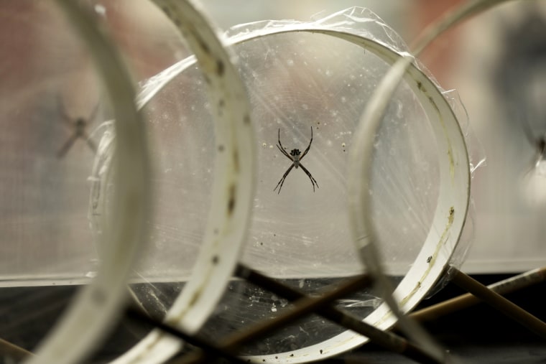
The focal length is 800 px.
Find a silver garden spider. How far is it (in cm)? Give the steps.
Location: (294, 162)
Edge pixels: (279, 128), (312, 191)
Span in pixels = √((312 - 279)² + (191 - 128)²) = 71 px
Real span ≈ 4.4 cm
Depth = focal length · real span / span in pixels = 800 · 4.4 / 71 = 49.6 cm
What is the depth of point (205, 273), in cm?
37.9
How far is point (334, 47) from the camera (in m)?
0.488
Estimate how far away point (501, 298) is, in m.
0.468
